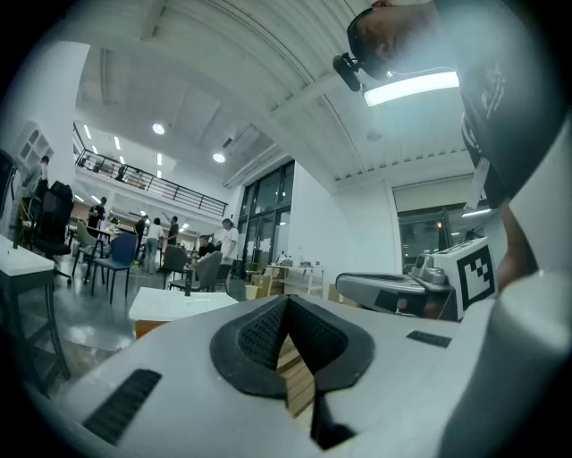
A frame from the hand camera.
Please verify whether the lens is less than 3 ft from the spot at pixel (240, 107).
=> nope
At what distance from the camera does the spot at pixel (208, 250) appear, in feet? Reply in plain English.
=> 9.0 ft or so.
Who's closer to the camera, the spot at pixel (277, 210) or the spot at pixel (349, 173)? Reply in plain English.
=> The spot at pixel (349, 173) is nearer.
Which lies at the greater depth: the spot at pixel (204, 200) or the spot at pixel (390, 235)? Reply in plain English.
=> That would be the spot at pixel (204, 200).
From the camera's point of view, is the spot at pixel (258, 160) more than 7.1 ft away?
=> yep
